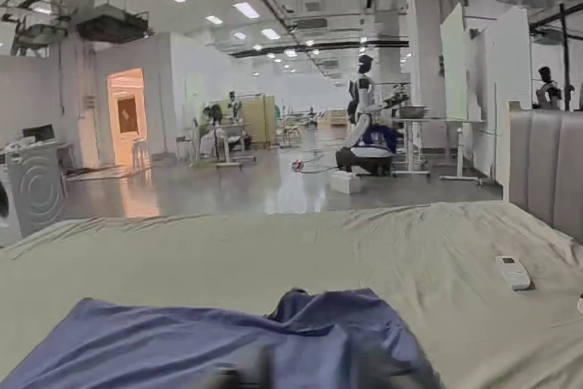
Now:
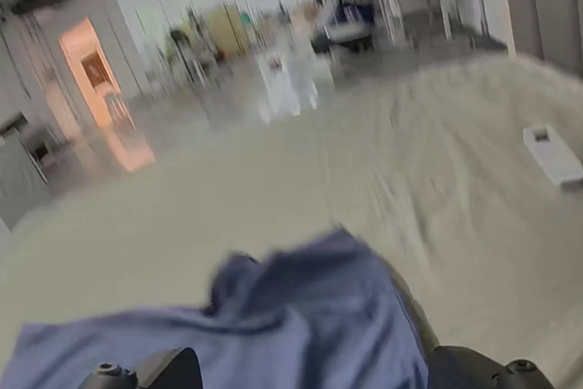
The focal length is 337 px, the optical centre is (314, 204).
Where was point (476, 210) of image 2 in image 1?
[455, 296]
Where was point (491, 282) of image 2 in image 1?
[460, 334]
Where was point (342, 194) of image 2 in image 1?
[360, 273]
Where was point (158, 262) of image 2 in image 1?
[204, 287]
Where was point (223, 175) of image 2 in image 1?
[259, 242]
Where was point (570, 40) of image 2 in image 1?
[547, 194]
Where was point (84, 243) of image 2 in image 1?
[120, 258]
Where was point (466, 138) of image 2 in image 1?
[456, 253]
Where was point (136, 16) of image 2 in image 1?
[183, 79]
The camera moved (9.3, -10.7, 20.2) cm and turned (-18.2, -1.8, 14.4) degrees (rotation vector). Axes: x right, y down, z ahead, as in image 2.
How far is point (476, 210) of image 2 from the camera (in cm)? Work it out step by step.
Same point in image 1: (455, 296)
Lens distortion: too large to triangulate
Depth ≈ 45.1 cm
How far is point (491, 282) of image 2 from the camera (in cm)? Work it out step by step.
Same point in image 1: (460, 334)
Lens distortion: too large to triangulate
Depth ≈ 34.5 cm
